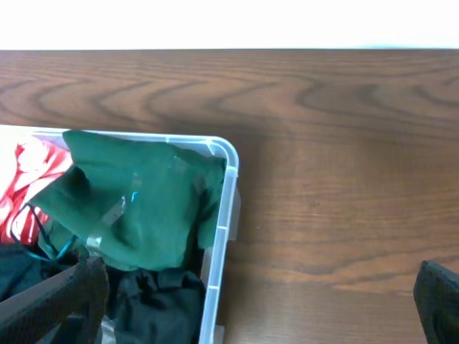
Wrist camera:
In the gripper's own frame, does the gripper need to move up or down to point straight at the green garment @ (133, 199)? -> down
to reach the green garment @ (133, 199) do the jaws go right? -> no
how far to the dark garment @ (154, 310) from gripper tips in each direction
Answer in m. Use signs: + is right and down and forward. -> [-0.091, 0.145, 0.117]
